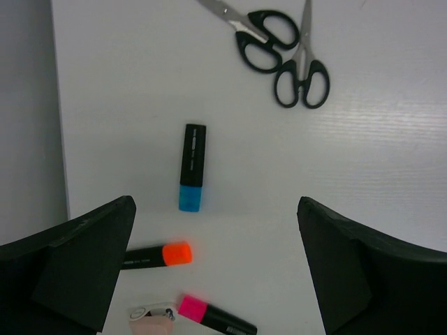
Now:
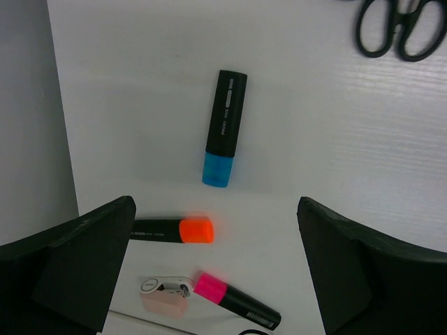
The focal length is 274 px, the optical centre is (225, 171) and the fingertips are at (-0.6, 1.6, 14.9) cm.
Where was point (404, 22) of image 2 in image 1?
[303, 85]
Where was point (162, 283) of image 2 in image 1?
[149, 310]
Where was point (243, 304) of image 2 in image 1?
[222, 320]
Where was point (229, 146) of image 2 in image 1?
[198, 178]
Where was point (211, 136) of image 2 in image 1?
[183, 172]
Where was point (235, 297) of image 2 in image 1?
[215, 314]
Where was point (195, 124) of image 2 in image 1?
[170, 165]
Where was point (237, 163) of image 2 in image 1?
[206, 193]
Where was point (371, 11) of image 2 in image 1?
[281, 80]
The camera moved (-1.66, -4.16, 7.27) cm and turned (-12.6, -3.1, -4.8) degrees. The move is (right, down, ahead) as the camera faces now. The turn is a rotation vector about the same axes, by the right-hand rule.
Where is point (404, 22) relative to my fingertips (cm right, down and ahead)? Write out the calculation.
Same point in image 1: (303, 85)
Lens distortion: small
Without the rotation = (303, 85) rotated by (12.6, 3.1, 4.8) degrees = (339, 19)
Shift in x = 339 − 404 = -65 px
Pixels from centre = 339 − 225 = 114 px
Depth = (focal length × move right − pixels from centre × move ahead) / shift = (274 × (-1.66) − 114 × 7.27) / (-65) = (-454.84 − 828.78) / (-65) = -1283.62 / (-65) = 19.7 cm
Right of the camera ≈ 13.1 cm
Down from the camera ≈ -10.9 cm
Offset = (right, down, depth) − fingertips = (13.1, -10.9, 19.7) − (-0.6, 1.6, 14.9) = (13.7, -12.5, 4.8) cm
Between the fingers? no
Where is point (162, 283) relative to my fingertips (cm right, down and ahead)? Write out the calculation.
Same point in image 1: (149, 310)
Lens distortion: small
Without the rotation = (149, 310) rotated by (12.6, 3.1, 4.8) degrees = (162, 234)
Shift in y = 234 − 283 = -49 px
Pixels from centre = 234 − 171 = 63 px
Depth = (focal length × move down − pixels from centre × move ahead) / shift = (274 × (-4.16) − 63 × 7.27) / (-49) = (-1139.84 − 458.01) / (-49) = -1597.85 / (-49) = 32.6 cm
Right of the camera ≈ -7.6 cm
Down from the camera ≈ 13.5 cm
Offset = (right, down, depth) − fingertips = (-7.6, 13.5, 32.6) − (-0.6, 1.6, 14.9) = (-7.0, 11.9, 17.7) cm
Between the fingers? no
